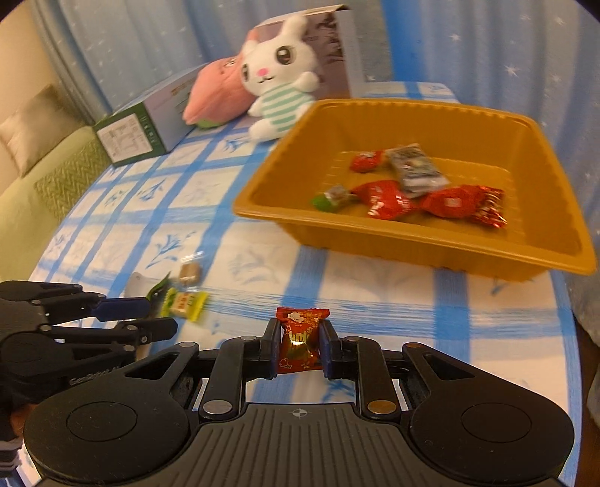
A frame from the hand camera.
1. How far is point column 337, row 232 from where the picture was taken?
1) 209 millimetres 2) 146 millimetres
1
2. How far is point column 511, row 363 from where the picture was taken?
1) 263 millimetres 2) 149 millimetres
2
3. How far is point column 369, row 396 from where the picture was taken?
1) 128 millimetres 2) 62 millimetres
2
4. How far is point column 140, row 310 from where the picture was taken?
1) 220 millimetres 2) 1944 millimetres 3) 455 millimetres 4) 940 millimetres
1
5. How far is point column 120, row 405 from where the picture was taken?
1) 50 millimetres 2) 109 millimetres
1
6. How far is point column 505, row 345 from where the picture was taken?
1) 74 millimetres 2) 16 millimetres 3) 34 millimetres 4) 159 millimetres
4
